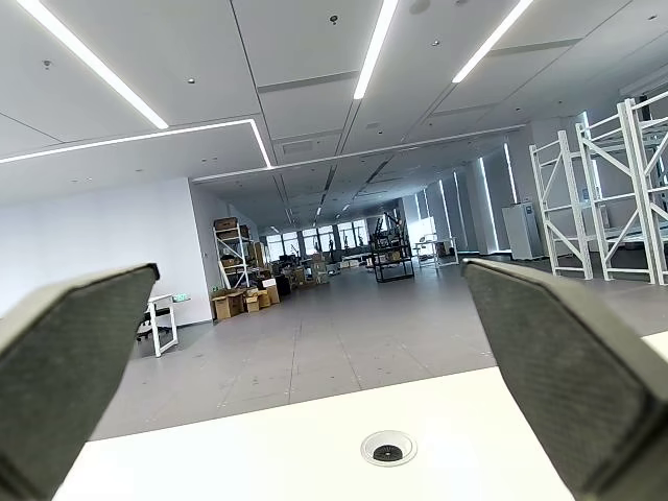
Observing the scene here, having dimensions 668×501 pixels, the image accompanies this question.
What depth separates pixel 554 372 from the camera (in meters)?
0.060

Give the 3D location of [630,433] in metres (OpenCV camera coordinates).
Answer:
(0.044, 0.025, 0.046)

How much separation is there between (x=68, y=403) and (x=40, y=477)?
1.2 cm

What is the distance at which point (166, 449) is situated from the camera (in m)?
0.442

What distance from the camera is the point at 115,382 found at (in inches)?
2.95

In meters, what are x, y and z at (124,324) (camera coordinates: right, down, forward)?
(-0.051, 0.015, 0.078)

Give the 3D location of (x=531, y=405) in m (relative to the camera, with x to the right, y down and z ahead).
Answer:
(0.043, 0.031, 0.069)

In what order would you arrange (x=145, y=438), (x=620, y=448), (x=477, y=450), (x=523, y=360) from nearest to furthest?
(x=620, y=448), (x=523, y=360), (x=477, y=450), (x=145, y=438)

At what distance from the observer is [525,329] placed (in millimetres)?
67

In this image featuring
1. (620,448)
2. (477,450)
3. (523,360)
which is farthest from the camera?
(477,450)

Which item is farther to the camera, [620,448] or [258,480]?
[258,480]

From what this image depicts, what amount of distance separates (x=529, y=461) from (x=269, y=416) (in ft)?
1.113

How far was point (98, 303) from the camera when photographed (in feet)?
0.223

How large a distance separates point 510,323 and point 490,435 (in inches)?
14.64

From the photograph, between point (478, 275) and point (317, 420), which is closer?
point (478, 275)

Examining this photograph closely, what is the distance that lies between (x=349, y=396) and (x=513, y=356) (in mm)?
470

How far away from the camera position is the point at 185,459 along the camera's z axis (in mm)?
412

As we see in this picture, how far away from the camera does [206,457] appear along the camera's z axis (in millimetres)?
411

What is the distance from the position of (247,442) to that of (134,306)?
42.0cm

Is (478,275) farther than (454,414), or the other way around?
(454,414)

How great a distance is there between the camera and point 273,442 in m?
0.418

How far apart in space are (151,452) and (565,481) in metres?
0.532

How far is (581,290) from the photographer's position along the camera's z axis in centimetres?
5.9
